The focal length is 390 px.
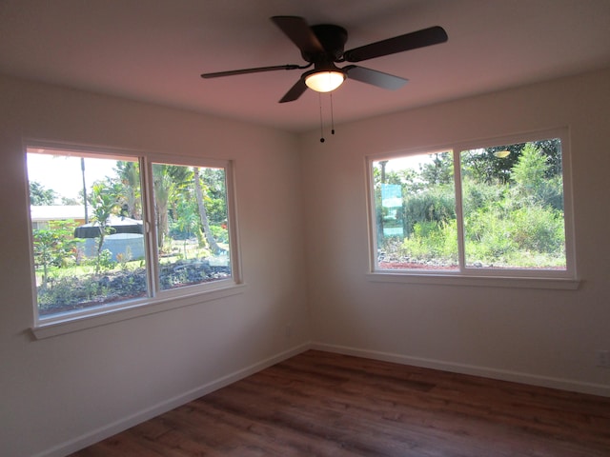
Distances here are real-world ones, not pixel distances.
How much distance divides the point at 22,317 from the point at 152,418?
1.25 m

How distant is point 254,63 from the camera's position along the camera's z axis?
2514 millimetres

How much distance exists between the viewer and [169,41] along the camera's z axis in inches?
83.7

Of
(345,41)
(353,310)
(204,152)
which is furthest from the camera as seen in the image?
(353,310)

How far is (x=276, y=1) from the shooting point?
1.80 metres

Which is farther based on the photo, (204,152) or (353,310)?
(353,310)

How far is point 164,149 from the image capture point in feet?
10.8

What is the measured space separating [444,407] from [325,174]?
260cm

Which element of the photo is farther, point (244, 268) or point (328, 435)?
point (244, 268)

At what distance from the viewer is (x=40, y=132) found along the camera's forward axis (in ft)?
8.55

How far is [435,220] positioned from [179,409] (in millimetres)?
2856

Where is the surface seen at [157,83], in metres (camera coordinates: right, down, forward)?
(-1.03, -1.02, 2.74)

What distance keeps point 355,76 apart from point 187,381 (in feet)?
9.19

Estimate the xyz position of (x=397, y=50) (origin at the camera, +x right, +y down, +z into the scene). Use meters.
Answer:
(0.45, -0.85, 1.88)

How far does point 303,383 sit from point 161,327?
4.58ft

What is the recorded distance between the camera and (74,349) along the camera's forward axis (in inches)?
106

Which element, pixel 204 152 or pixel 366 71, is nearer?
pixel 366 71

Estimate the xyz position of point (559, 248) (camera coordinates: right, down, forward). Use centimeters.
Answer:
(211, 17, 323)

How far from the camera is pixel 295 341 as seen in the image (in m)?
4.49

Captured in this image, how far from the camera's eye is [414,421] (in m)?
2.82

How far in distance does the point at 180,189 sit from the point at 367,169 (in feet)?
6.32

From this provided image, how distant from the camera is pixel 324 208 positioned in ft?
14.7

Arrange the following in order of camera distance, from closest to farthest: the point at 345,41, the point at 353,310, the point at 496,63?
the point at 345,41
the point at 496,63
the point at 353,310
